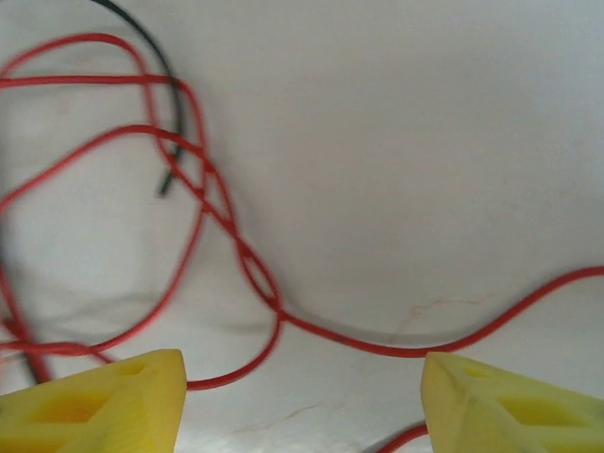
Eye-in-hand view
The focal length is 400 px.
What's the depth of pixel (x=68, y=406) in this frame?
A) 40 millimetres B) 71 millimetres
B)
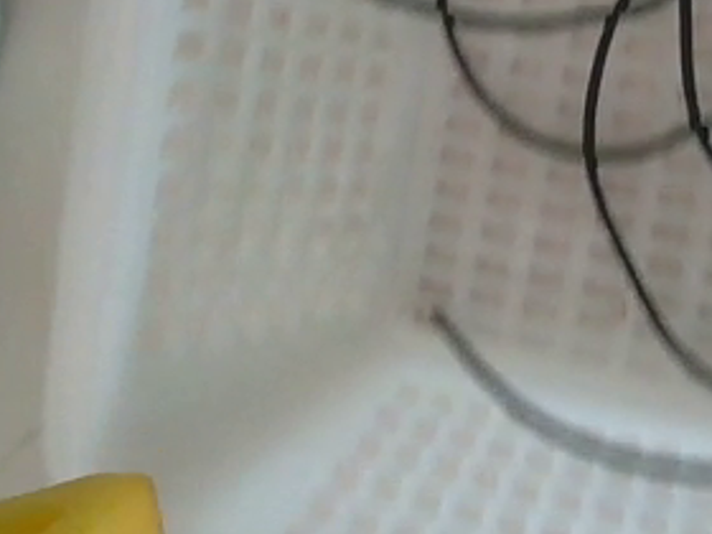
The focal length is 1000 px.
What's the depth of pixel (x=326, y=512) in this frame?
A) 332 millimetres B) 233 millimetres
B)
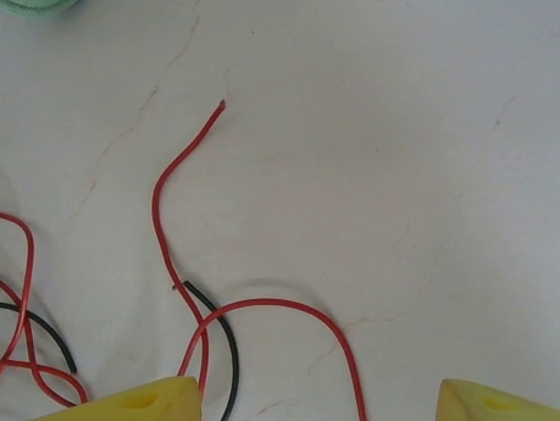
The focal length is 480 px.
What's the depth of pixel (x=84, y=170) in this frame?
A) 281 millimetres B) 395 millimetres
A)
